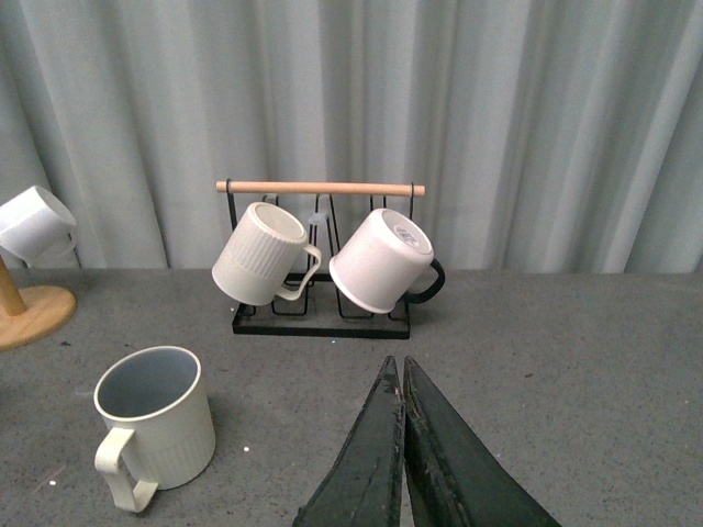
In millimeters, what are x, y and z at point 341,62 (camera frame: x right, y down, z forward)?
(-15, -273, 574)

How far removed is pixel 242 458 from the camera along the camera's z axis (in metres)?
0.401

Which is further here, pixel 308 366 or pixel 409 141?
pixel 409 141

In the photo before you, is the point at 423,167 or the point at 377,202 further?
the point at 423,167

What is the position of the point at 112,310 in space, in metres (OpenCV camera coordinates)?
(-0.334, 0.058, 0.605)

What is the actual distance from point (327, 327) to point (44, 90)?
48.3 cm

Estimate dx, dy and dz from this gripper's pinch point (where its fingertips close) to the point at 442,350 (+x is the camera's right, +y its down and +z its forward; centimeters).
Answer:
(10.1, 7.7, 43.2)

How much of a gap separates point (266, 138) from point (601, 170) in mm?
495

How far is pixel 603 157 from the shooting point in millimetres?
633

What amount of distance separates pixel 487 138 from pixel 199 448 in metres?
0.521

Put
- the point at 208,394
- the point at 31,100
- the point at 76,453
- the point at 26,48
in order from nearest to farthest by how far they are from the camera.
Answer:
1. the point at 76,453
2. the point at 208,394
3. the point at 26,48
4. the point at 31,100

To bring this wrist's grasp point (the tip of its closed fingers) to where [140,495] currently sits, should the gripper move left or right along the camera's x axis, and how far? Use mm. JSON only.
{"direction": "left", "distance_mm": 178}

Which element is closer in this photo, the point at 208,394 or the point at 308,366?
the point at 208,394

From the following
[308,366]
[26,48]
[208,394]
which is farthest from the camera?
[26,48]

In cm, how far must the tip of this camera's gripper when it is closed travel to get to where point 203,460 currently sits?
34.6

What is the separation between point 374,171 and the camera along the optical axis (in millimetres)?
657

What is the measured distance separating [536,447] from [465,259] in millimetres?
356

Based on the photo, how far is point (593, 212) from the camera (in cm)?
68.2

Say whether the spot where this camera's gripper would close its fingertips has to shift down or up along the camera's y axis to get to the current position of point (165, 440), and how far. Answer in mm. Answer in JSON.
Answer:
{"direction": "down", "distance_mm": 112}

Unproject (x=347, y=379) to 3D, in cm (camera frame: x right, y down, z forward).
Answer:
(-0.5, 12.4, 49.0)

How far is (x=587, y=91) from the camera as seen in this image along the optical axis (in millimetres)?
569

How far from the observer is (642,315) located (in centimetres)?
59.8

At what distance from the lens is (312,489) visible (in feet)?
1.229

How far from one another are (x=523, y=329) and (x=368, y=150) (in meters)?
0.333

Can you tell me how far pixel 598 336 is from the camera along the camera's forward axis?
55.8 cm

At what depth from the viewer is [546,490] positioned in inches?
14.74

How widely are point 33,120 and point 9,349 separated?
0.312m
